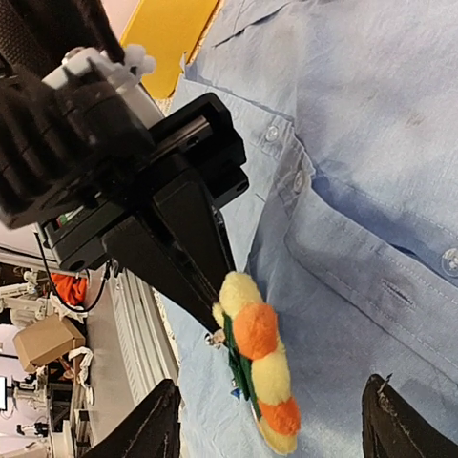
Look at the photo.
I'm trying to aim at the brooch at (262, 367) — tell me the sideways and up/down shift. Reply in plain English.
I'd say 0.002 m left and 0.020 m up.
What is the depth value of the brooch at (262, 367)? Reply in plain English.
0.080 m.
